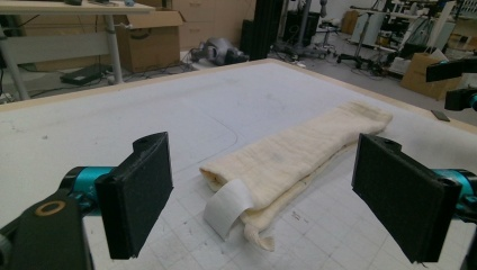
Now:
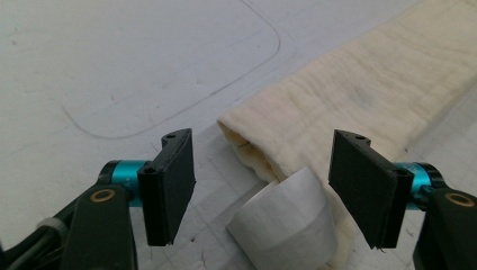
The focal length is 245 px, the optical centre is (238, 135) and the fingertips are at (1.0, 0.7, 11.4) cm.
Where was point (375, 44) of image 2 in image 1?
[286, 134]
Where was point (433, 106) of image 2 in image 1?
[314, 159]
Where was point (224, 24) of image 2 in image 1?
[206, 131]
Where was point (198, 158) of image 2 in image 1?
[189, 189]
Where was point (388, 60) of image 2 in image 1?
[292, 141]
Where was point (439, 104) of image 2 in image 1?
[317, 157]
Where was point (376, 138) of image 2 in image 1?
[283, 174]
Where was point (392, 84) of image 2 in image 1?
[293, 151]
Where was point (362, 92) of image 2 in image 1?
[277, 156]
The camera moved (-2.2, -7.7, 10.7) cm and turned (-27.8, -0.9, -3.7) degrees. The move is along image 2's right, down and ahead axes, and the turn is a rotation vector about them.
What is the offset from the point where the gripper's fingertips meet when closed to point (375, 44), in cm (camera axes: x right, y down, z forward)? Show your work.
Match in image 1: (286, 134)
Lens distortion: small
Corrected for the turn = (286, 134) rotated by (27.8, 0.9, 3.7) degrees = (301, 8)
Disparity in x = 301 − 375 = -74 px
Pixels from centre = 301 − 238 = 63 px
Depth = (focal length × move right − pixels from centre × move ahead) ÷ disparity = (245 × (-2.2) − 63 × 10.7) ÷ (-74) = (-539 − 674.1) ÷ (-74) = -1213.1 ÷ (-74) = 16.4 cm
Right of the camera = (x − centre x) × depth ÷ focal length = (375 − 238) × 16.4 ÷ 245 = 9.2 cm
Down from the camera = (y − centre y) × depth ÷ focal length = (44 − 135) × 16.4 ÷ 245 = -6.1 cm
From the fingertips = (right, down, depth) − fingertips = (9.2, -6.1, 16.4) − (1.0, 0.7, 11.4) = (8.2, -6.8, 5.0) cm
Between the fingers? no
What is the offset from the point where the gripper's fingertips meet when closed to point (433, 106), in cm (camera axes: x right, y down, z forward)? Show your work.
Match in image 1: (314, 159)
Lens distortion: small
Corrected for the turn = (314, 159) rotated by (27.8, 0.9, 3.7) degrees = (326, 41)
Disparity in x = 326 − 433 = -107 px
Pixels from centre = 326 − 238 = 88 px
Depth = (focal length × move right − pixels from centre × move ahead) ÷ disparity = (245 × (-2.2) − 88 × 10.7) ÷ (-107) = (-539 − 941.6) ÷ (-107) = -1480.6 ÷ (-107) = 13.8 cm
Right of the camera = (x − centre x) × depth ÷ focal length = (433 − 238) × 13.8 ÷ 245 = 11.0 cm
Down from the camera = (y − centre y) × depth ÷ focal length = (106 − 135) × 13.8 ÷ 245 = -1.6 cm
From the fingertips = (right, down, depth) − fingertips = (11.0, -1.6, 13.8) − (1.0, 0.7, 11.4) = (10.0, -2.3, 2.4) cm
Between the fingers? no
